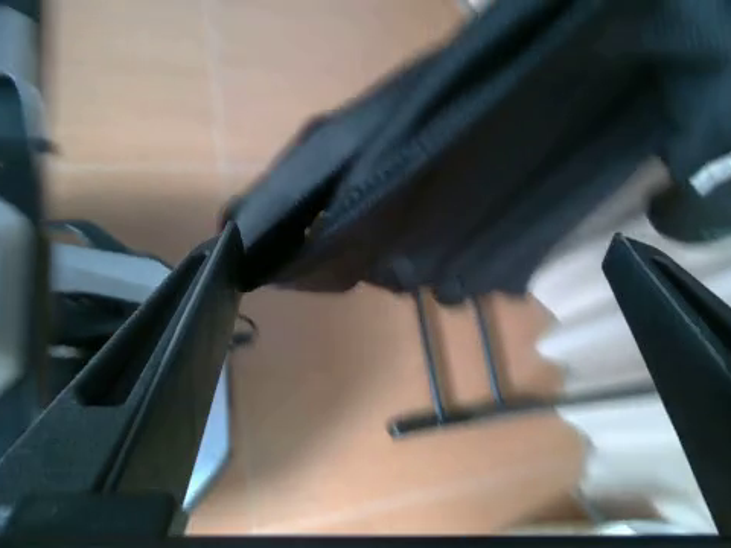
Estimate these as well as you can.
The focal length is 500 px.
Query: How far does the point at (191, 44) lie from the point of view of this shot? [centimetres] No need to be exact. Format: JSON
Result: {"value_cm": 126}
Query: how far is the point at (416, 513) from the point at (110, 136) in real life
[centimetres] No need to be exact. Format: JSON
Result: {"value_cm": 108}
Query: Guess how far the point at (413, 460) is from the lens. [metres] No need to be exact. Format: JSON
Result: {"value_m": 1.09}
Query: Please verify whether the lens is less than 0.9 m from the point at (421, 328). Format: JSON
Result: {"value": false}
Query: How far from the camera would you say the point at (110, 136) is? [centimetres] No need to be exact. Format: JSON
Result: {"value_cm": 114}
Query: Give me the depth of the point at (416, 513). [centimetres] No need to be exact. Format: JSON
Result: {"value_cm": 106}
